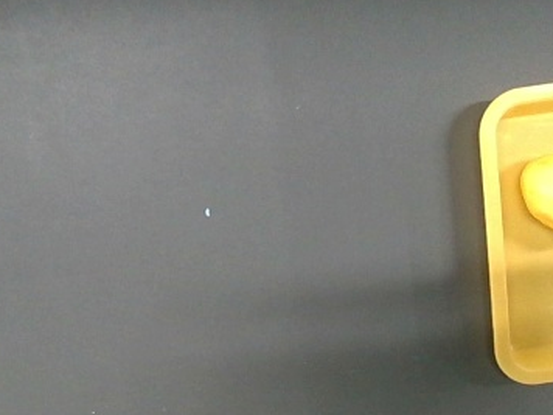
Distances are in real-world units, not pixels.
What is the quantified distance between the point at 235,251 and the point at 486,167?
228 millimetres

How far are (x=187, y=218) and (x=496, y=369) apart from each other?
0.324m

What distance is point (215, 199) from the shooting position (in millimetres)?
543

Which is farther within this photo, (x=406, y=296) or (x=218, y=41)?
(x=406, y=296)

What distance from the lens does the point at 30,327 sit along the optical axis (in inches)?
20.90

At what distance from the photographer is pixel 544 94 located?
54.0 cm

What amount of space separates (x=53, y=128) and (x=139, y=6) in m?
0.129

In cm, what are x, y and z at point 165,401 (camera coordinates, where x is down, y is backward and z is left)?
(18.3, -55.0, 10.5)

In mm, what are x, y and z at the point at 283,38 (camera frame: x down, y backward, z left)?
(-147, -541, -5)

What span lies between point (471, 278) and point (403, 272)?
0.064 m

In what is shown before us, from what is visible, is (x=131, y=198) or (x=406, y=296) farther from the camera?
(x=406, y=296)

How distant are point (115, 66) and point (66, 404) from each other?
0.316 m

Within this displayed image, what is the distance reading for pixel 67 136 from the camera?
20.64 inches

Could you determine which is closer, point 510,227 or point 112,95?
point 112,95

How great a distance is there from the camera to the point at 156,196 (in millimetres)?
537

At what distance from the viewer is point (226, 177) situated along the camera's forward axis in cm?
54.2

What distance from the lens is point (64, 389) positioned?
1.765ft

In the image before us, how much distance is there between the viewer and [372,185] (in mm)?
558

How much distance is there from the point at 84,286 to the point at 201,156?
16.0 centimetres

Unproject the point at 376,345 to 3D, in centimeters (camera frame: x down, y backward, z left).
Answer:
(13.0, -56.8, -9.3)

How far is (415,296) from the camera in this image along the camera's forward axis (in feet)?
1.868
